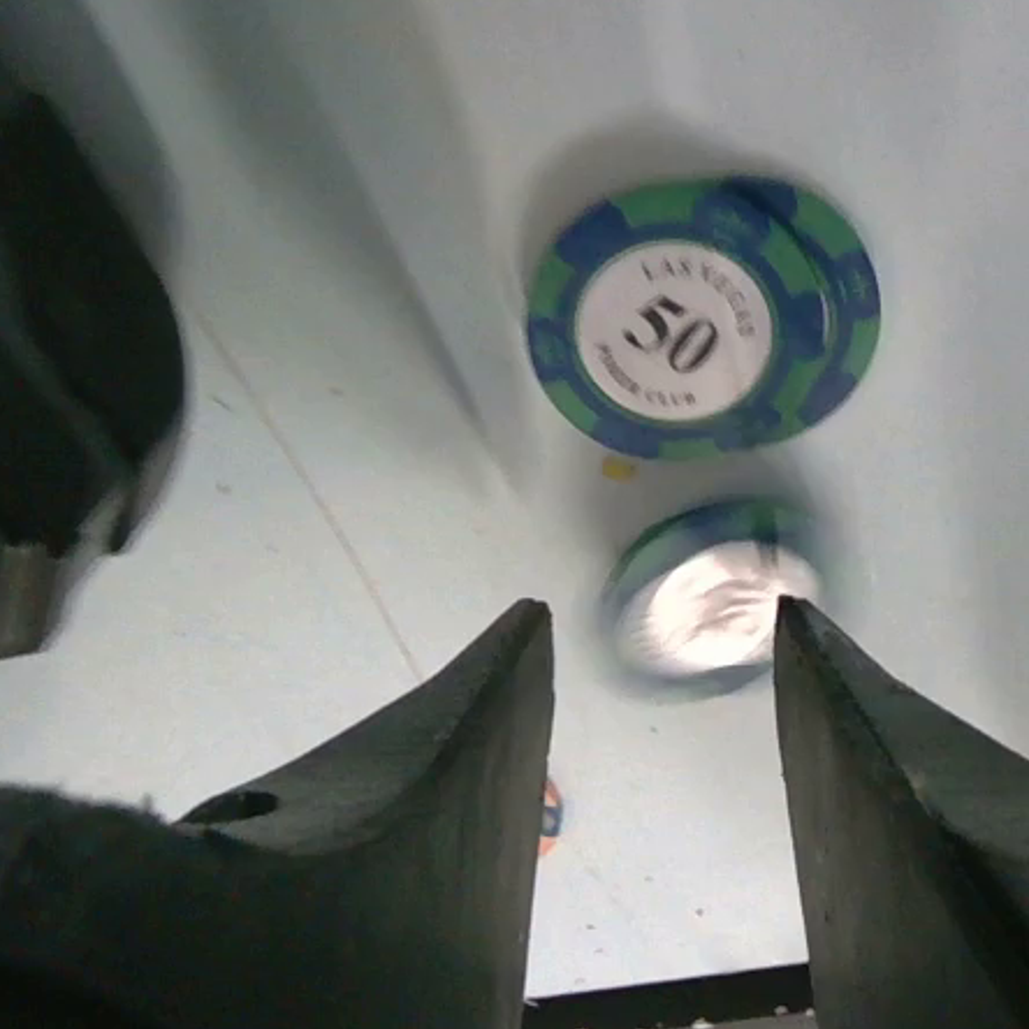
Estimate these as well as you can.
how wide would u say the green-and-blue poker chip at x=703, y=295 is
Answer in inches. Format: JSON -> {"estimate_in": 1.8}
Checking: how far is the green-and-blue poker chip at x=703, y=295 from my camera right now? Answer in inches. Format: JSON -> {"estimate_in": 5.1}
